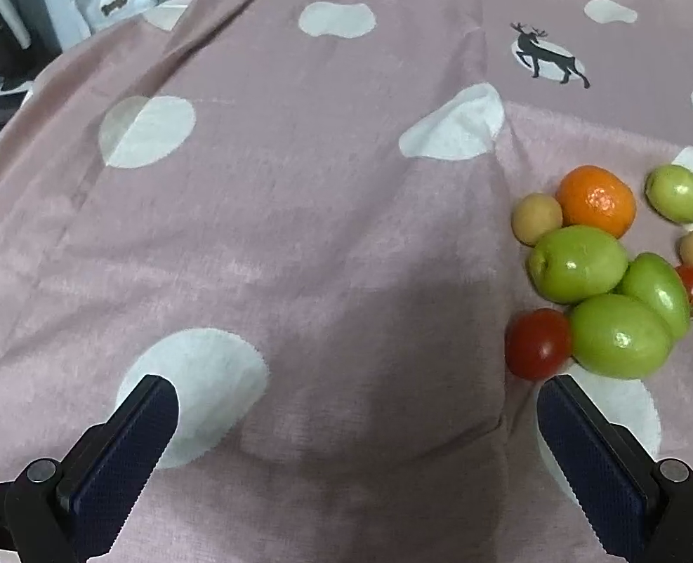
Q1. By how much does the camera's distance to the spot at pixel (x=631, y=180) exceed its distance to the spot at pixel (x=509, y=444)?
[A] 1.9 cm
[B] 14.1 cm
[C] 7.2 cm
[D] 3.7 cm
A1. [C] 7.2 cm

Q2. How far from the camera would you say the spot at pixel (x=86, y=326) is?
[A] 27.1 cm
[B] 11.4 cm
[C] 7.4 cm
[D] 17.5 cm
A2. [D] 17.5 cm

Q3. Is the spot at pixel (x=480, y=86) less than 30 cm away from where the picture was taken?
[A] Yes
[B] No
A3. [A] Yes

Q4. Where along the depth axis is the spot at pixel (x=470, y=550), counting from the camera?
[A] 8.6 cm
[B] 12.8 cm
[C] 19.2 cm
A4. [B] 12.8 cm

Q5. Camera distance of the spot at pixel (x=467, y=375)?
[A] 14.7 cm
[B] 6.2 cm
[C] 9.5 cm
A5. [A] 14.7 cm

